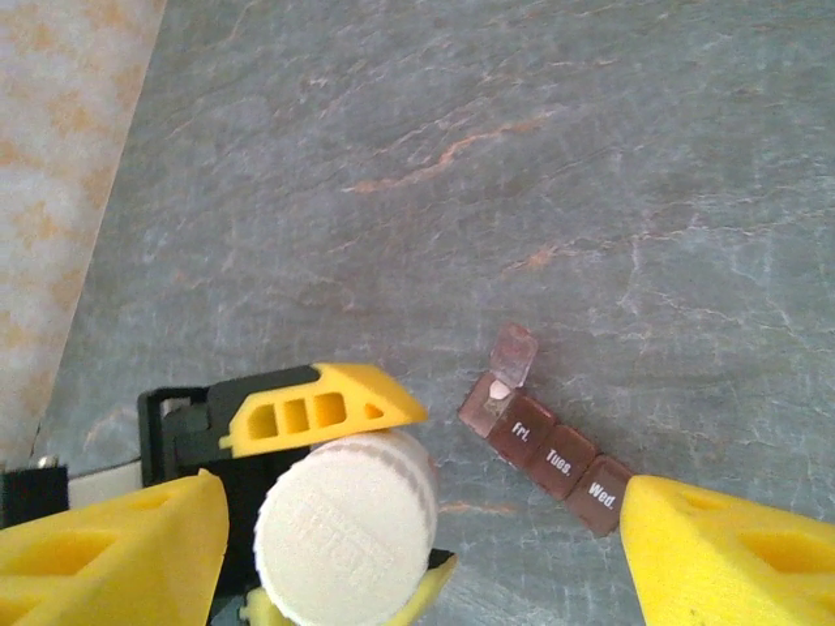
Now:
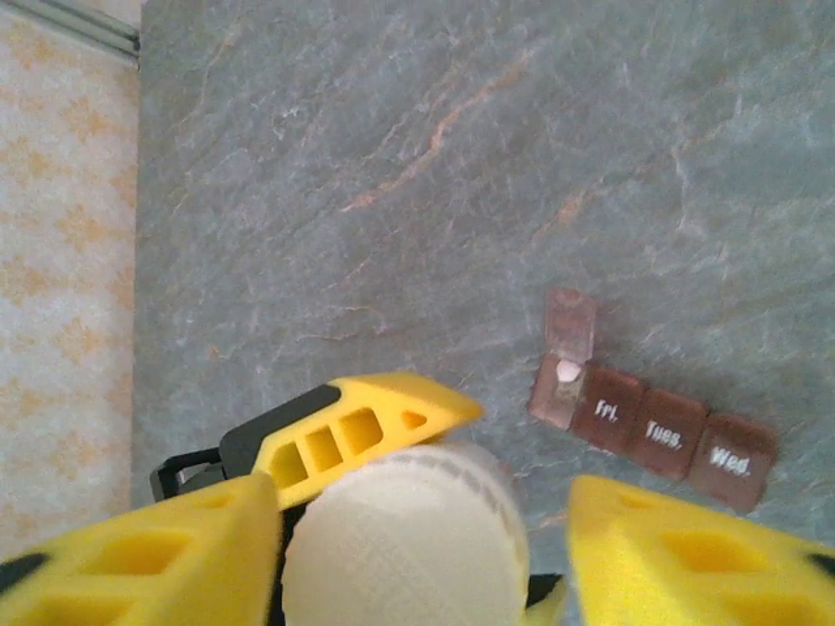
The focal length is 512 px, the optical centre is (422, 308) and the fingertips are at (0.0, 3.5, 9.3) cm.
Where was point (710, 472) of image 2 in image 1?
[584, 500]
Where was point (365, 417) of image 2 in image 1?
[335, 399]
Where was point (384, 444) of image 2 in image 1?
[346, 424]
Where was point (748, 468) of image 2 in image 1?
[612, 504]
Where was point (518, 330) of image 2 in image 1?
[468, 344]
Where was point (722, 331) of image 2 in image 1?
[627, 394]
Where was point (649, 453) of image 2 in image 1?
[543, 473]
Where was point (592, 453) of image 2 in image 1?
[499, 462]
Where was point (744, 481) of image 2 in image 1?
[607, 513]
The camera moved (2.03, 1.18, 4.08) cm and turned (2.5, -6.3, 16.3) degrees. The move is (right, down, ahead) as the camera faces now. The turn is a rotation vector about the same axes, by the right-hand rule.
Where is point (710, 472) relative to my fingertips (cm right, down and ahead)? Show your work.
Same point in image 1: (584, 500)
Lens distortion: small
With the camera's turn undone = (584, 500) rotated by (-2.5, 6.3, -16.3) degrees = (706, 470)
Disparity in x = 706 - 710 = -4 px, too small to triangulate
Estimated depth ~ 22.9 cm
Right of the camera = (x - centre x) * depth / focal length = (710 - 422) * 22.9 / 512 = 12.9 cm
Down from the camera = (y - centre y) * depth / focal length = (472 - 308) * 22.9 / 512 = 7.3 cm
From the fingertips = (right, down, depth) - fingertips = (12.9, 7.3, 22.9) - (0.0, 3.5, 9.3) = (12.9, 3.8, 13.6) cm
Between the fingers? no
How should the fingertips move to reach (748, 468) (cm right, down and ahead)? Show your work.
Same point in image 1: (612, 504)
Lens distortion: small, but the parallax is too slight for a reliable depth
Estimated depth ~ 22.1 cm
Right of the camera ~ 14.2 cm
Down from the camera ~ 7.0 cm
From the fingertips = (right, down, depth) - fingertips = (14.2, 7.0, 22.1) - (0.0, 3.5, 9.3) = (14.2, 3.5, 12.8) cm
Between the fingers? no
